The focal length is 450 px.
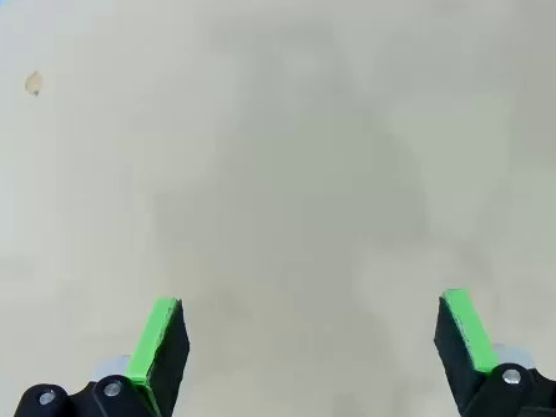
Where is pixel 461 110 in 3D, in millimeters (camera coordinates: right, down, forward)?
(109, -58, 249)

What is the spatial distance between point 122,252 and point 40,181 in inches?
3.38

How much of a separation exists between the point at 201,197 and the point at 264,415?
0.458ft

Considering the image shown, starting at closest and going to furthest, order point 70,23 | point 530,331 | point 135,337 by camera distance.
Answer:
point 530,331
point 135,337
point 70,23

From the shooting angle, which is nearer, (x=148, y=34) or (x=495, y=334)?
(x=495, y=334)

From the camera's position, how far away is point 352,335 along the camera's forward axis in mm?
253

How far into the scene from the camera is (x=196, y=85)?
278 millimetres

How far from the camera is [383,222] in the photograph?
0.254 m

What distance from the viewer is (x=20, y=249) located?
29.5 cm

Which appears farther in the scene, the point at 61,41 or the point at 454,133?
the point at 61,41

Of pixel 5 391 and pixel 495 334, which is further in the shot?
pixel 5 391

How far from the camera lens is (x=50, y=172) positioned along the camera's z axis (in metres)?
0.293

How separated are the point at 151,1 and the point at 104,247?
0.172 meters

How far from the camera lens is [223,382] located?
26.4cm

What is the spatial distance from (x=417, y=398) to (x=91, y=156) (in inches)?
10.19

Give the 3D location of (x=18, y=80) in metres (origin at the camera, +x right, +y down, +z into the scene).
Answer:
(-0.206, -0.096, 0.304)

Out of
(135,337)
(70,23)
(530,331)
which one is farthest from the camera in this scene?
(70,23)

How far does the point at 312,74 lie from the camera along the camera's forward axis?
0.871ft

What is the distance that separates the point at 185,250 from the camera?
273 millimetres

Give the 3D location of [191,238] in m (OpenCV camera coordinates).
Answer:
(-0.053, 0.018, 0.273)

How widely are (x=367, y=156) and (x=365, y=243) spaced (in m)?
0.051

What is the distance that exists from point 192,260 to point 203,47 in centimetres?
13.6

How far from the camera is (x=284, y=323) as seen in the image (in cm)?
26.0
